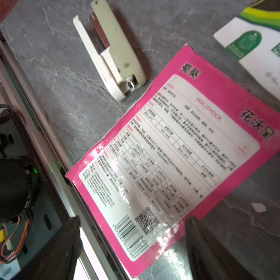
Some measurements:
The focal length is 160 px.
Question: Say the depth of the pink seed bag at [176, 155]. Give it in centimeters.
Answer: The pink seed bag at [176, 155] is at a depth of 13.9 cm.

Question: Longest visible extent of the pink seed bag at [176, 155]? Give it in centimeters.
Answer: At full length, the pink seed bag at [176, 155] measures close to 17.3 cm.

